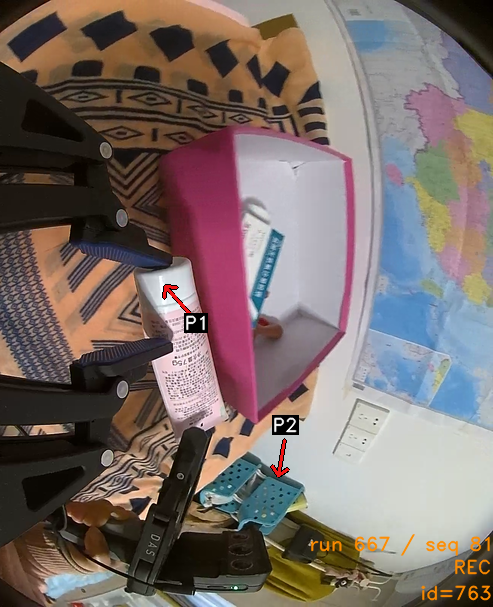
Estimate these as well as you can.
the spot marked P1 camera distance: 5 in
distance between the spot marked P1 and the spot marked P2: 40 in
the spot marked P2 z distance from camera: 31 in
